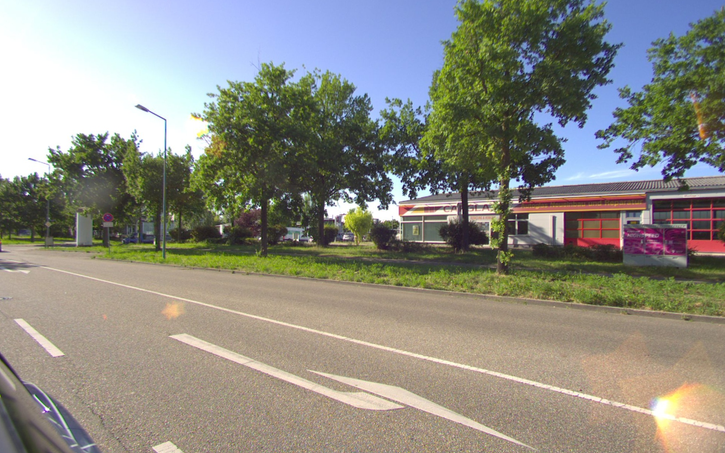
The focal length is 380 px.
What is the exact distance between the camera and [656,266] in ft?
48.7

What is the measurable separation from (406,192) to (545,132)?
1170 centimetres

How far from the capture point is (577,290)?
917 cm

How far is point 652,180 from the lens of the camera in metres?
31.3

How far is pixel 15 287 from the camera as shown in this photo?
11001 mm

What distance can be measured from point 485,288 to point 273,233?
2607 centimetres

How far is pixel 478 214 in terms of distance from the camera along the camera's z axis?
32.5 metres

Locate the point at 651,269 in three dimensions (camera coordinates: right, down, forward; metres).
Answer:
(11.08, 1.59, 14.64)

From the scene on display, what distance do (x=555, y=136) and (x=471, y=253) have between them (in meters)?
11.2

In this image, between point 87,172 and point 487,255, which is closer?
point 487,255

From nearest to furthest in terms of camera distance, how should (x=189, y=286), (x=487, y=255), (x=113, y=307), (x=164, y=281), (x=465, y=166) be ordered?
1. (x=113, y=307)
2. (x=189, y=286)
3. (x=164, y=281)
4. (x=465, y=166)
5. (x=487, y=255)

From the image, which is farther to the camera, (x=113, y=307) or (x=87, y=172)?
(x=87, y=172)

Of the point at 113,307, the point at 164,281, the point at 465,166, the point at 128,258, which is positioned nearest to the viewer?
the point at 113,307

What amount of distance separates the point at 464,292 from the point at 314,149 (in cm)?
1224

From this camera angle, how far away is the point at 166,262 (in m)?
20.6

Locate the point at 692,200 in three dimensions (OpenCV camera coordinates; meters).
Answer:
(24.87, -1.90, 28.85)

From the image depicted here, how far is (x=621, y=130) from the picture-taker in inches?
674

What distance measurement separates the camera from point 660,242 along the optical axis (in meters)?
14.9

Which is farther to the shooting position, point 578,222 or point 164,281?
point 578,222

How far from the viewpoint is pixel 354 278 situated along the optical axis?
1293 cm

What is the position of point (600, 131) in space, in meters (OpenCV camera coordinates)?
(10.86, -4.21, 17.39)

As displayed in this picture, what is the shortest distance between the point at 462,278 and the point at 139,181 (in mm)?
22689

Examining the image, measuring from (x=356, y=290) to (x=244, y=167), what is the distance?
832cm
